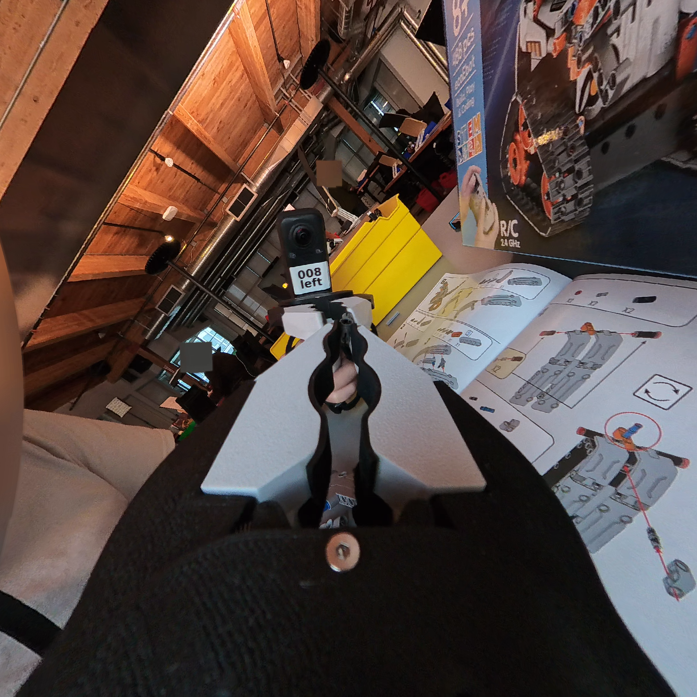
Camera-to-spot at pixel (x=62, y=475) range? The spot at pixel (x=62, y=475) sits about 288 mm away.
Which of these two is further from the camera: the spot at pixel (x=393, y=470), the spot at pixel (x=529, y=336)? Probably the spot at pixel (x=529, y=336).
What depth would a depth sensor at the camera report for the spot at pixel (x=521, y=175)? Close to 166 mm.
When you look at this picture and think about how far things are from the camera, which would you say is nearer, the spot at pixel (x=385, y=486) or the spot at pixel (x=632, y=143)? I'd say the spot at pixel (x=385, y=486).
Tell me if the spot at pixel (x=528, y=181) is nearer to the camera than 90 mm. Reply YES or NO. NO
